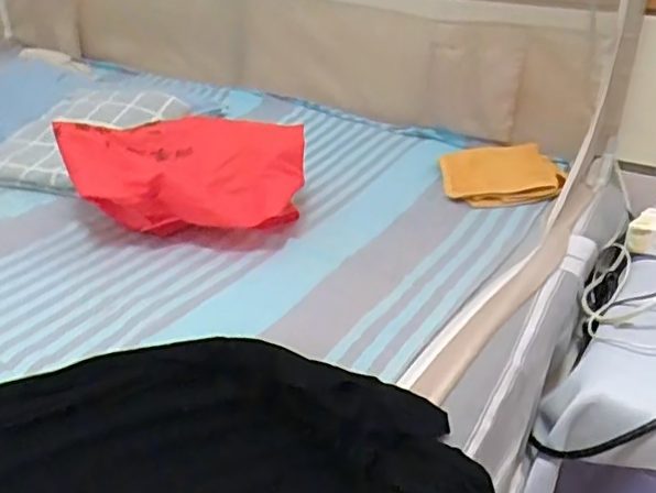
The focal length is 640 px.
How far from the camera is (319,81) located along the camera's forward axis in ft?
4.92

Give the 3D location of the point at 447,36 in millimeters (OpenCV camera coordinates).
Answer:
(216, -380, 1154)

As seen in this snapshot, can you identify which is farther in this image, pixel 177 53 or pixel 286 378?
pixel 177 53

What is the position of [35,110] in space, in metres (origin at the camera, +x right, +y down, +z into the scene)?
(-0.633, -0.294, 1.380)

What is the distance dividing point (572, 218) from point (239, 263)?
0.53 metres

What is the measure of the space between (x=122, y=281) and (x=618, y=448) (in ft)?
2.11

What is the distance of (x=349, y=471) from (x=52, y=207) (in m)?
0.72

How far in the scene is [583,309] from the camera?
1079 mm

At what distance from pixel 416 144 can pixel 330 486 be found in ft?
2.84

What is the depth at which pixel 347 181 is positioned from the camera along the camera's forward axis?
1169 mm

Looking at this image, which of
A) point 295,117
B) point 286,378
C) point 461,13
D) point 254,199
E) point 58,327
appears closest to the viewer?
point 286,378

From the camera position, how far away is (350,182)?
1160 mm

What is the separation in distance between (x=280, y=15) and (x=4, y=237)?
2.567 feet

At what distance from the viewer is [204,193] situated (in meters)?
0.89

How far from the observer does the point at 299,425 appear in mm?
576

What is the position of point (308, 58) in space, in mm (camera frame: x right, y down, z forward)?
(-44, -432, 1466)

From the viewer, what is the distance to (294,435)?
1.869ft

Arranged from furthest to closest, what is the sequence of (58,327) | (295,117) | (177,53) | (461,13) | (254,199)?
1. (177,53)
2. (295,117)
3. (461,13)
4. (254,199)
5. (58,327)

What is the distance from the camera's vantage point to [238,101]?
1.46 metres

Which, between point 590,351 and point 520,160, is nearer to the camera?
point 590,351

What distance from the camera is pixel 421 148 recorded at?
1264 mm

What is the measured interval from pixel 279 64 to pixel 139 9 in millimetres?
400
